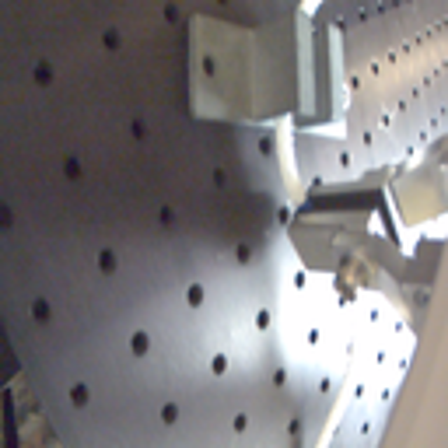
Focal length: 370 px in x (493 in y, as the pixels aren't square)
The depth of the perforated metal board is 0.123 m.
